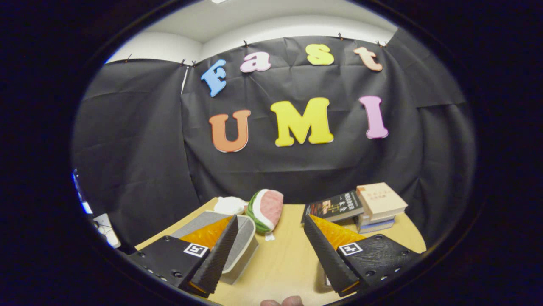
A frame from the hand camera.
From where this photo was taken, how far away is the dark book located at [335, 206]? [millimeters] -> 520 mm
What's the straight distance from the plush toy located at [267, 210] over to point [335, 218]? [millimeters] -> 283 mm
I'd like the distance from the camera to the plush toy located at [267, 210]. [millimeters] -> 524 mm
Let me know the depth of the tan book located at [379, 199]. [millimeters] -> 413 mm
